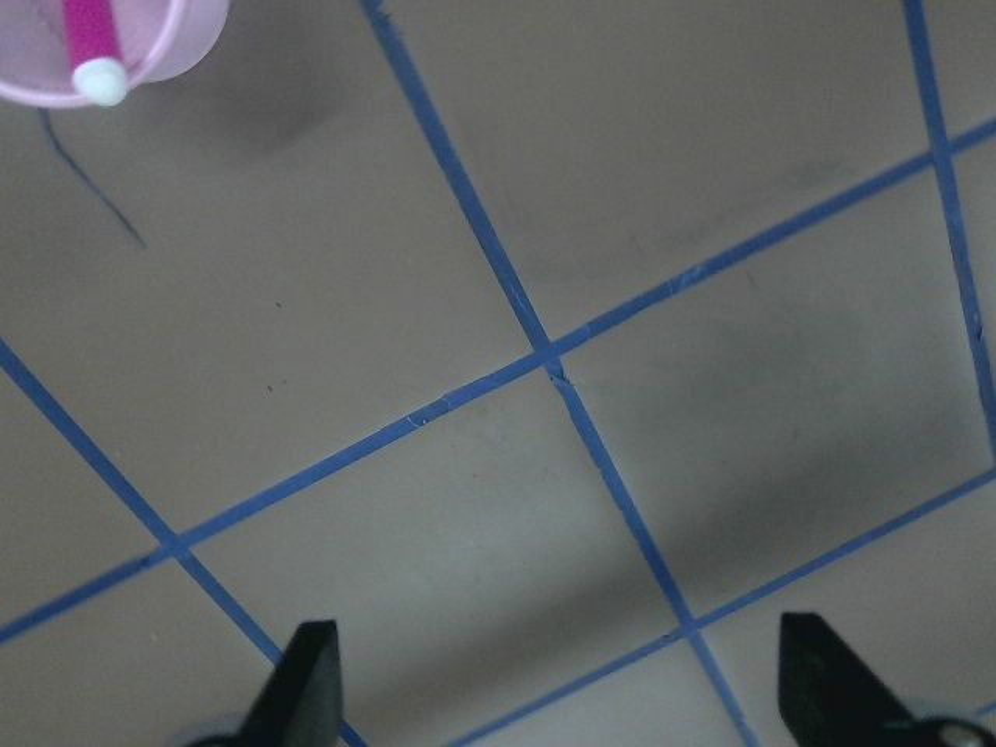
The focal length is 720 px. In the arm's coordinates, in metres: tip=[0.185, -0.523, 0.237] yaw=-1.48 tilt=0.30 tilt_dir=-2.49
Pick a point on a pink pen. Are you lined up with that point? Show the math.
Pink pen: at (91, 38)
Spot straight below the gripper: (447, 321)
Gap right in the picture ~ -0.115 m
Gap up in the picture ~ 0.133 m
Picture right, in the arm's axes = (cos(yaw), sin(yaw)) = (cos(-1.48), sin(-1.48)) = (0.091, -0.996)
Picture up, in the arm's axes = (-sin(yaw), cos(yaw)) = (0.996, 0.091)
Move = gap right * picture right + gap up * picture up = -0.115 * (0.091, -0.996) + 0.133 * (0.996, 0.091) = (0.122, 0.127) m
Target = tip + move = (0.185, -0.523) + (0.122, 0.127) = (0.307, -0.396) m
Distance to move = sqrt(0.122**2 + 0.127**2) = 0.176 m
Lined up (within 0.02 m)? 0.176 >= 0.02, so no
